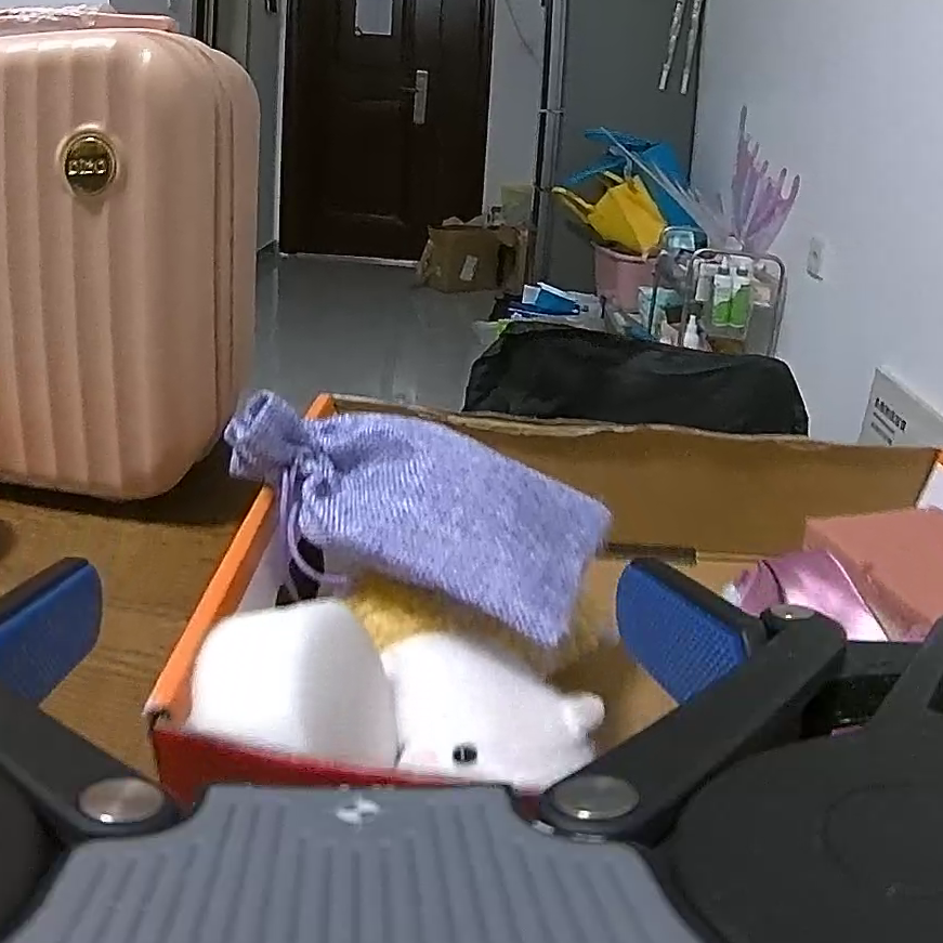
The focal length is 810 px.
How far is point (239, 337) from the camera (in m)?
0.453
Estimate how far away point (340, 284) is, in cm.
415.1
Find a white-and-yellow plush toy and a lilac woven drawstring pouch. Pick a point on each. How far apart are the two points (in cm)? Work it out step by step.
White-and-yellow plush toy: pixel (475, 709), depth ~ 21.3 cm
Lilac woven drawstring pouch: pixel (421, 520), depth ~ 23.6 cm
Offset in the image plane ~ 5.4 cm
Depth offset = 23.6 - 21.3 = 2.3 cm
Total distance = sqrt(offset in the image plane**2 + depth offset**2) = sqrt(5.4**2 + 2.3**2) = 5.9 cm
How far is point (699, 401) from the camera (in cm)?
108.3
